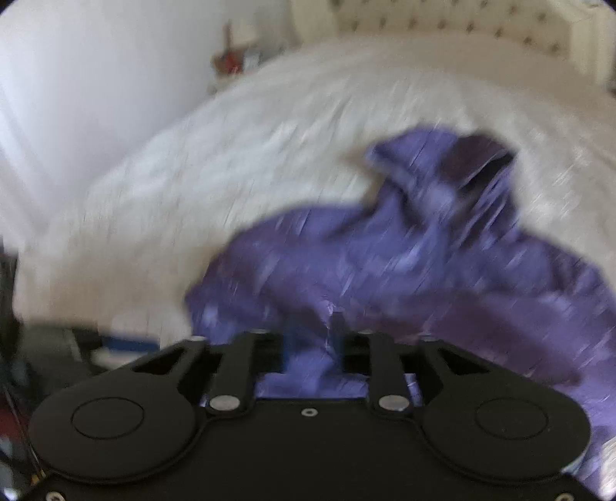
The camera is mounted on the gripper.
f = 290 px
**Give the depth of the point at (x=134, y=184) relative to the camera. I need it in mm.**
532 mm

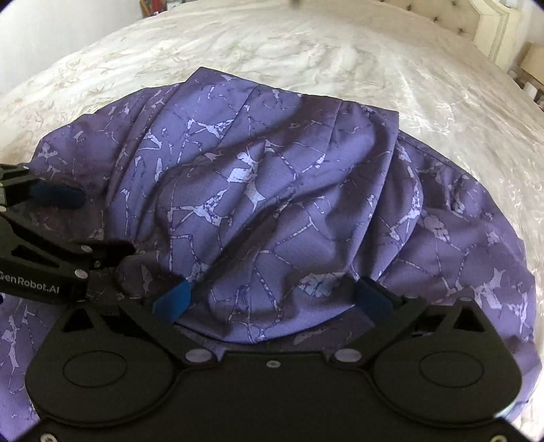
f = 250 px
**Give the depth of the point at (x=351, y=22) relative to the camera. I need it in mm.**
570 mm

